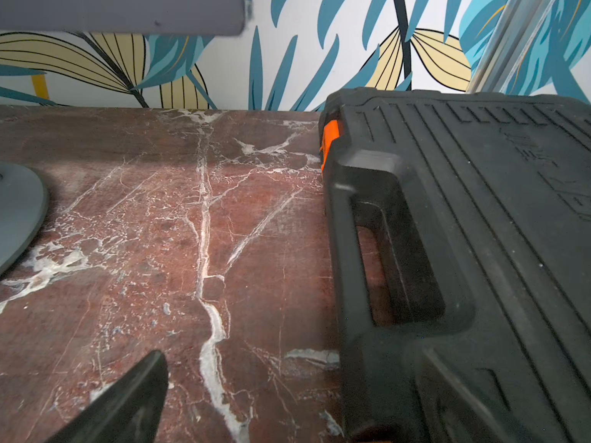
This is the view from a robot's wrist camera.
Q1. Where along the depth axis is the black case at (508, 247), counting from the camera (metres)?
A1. 0.144 m

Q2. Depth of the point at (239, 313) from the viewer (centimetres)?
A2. 19.5 cm

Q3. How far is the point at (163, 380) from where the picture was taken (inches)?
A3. 3.7 in

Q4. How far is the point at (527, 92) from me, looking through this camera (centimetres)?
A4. 34.8 cm

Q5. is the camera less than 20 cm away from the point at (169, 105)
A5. no

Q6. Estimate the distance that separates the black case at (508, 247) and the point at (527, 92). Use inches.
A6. 13.1 in

